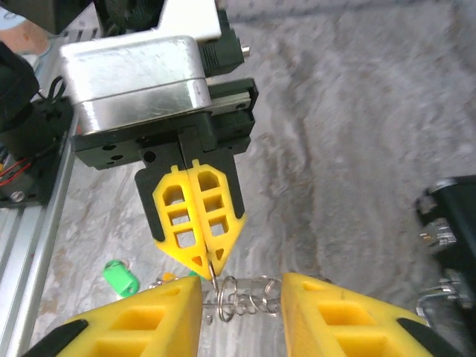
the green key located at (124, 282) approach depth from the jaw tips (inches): 6
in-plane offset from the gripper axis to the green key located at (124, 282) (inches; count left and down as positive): 5, 6
